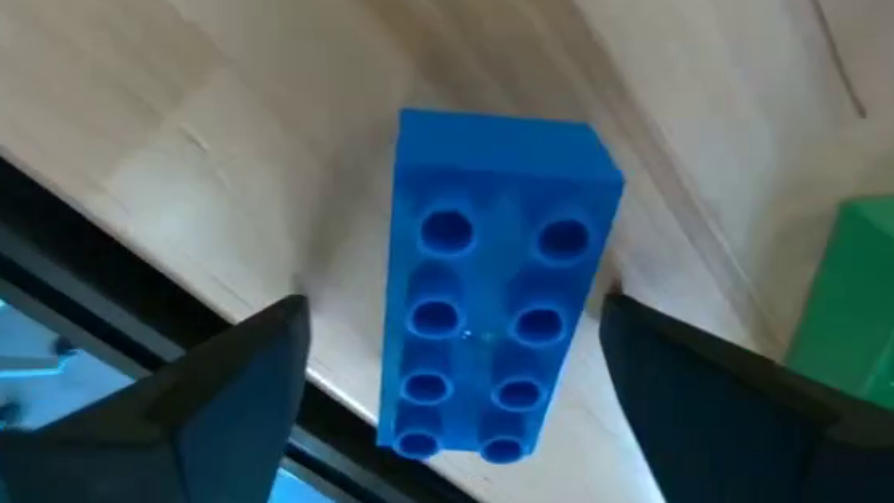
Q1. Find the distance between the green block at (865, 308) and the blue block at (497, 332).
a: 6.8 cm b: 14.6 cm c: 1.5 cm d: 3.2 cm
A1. a: 6.8 cm

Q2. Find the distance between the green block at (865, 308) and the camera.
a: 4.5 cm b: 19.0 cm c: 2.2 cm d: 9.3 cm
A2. d: 9.3 cm

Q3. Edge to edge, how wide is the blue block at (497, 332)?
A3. 3.2 cm.

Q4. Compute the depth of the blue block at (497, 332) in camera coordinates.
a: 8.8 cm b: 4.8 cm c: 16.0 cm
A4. a: 8.8 cm

